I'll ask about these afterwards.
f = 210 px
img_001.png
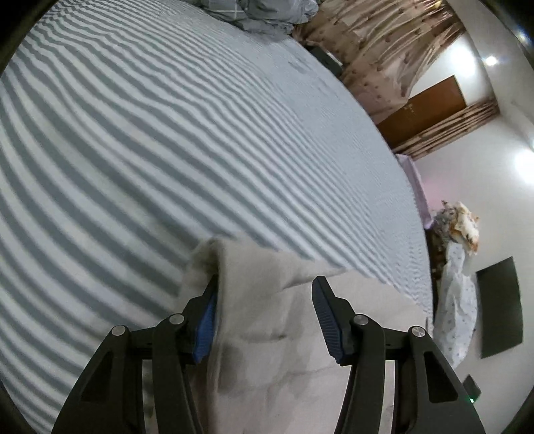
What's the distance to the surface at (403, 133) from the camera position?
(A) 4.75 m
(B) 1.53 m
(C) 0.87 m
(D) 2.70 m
(D) 2.70 m

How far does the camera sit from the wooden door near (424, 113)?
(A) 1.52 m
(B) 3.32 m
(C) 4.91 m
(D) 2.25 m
(D) 2.25 m

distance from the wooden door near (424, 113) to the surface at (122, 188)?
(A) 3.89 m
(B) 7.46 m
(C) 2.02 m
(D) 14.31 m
(A) 3.89 m

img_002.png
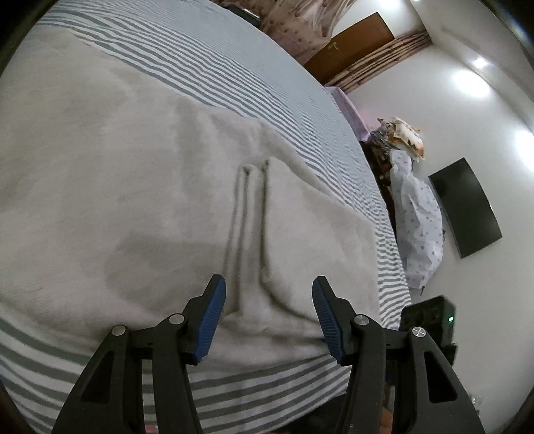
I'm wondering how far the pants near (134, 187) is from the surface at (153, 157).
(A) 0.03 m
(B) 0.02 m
(A) 0.03 m

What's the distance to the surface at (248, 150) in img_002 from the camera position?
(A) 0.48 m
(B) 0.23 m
(B) 0.23 m

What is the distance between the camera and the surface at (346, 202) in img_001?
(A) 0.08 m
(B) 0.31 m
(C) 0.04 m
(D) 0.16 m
(B) 0.31 m

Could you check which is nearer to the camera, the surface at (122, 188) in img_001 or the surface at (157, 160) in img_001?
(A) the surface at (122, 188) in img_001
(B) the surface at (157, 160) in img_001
(A) the surface at (122, 188) in img_001

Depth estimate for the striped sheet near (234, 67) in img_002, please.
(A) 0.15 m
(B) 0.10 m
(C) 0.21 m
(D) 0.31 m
(D) 0.31 m

